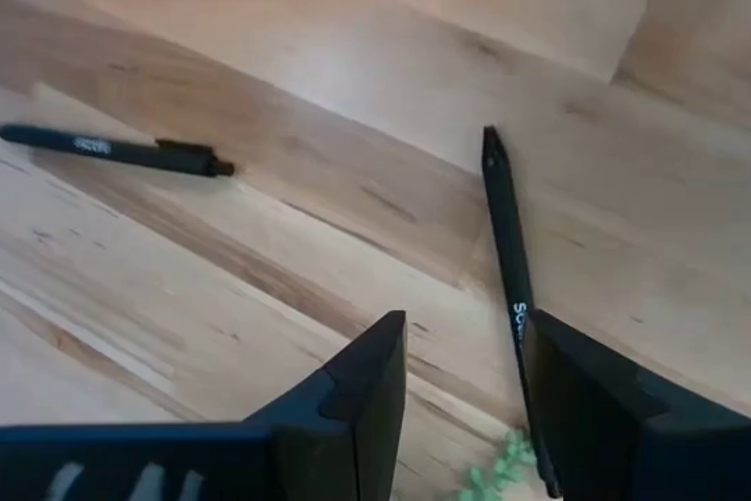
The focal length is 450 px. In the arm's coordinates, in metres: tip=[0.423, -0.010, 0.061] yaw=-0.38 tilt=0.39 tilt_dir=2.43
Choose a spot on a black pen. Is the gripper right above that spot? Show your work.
Black pen: pixel (509, 279)
Spot straight below the gripper: (515, 267)
Error right in the image ≈ -0.002 m
Error up in the image ≈ -0.004 m
Image right, in the arm's axes = (cos(yaw), sin(yaw)) = (cos(-0.38), sin(-0.38)) = (0.929, -0.371)
Image up, in the arm's axes = (-sin(yaw), cos(yaw)) = (0.371, 0.929)
Move = error right × image right + error up × image up = -0.002 × (0.929, -0.371) + (-0.004) × (0.371, 0.929) = (-0.003, -0.003) m
New position = tip + move = (0.423, -0.010) + (-0.003, -0.003) = (0.420, -0.013) m
Length of the move = √((-0.003)² + (-0.003)²) = 0.004 m
Lined up (within 0.02 m)? 0.004 < 0.02, so yes
